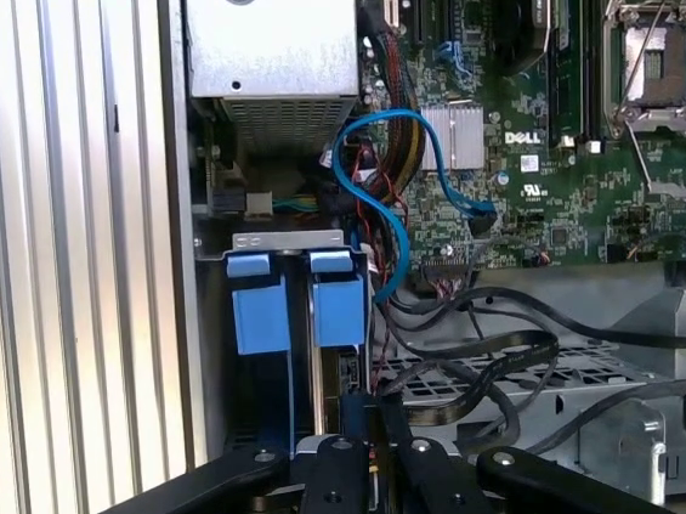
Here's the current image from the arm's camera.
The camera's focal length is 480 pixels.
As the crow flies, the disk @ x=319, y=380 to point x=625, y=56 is 32 centimetres.
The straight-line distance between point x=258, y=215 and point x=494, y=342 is 21 centimetres.
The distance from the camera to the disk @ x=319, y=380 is 20 centimetres.
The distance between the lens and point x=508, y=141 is 34 centimetres.
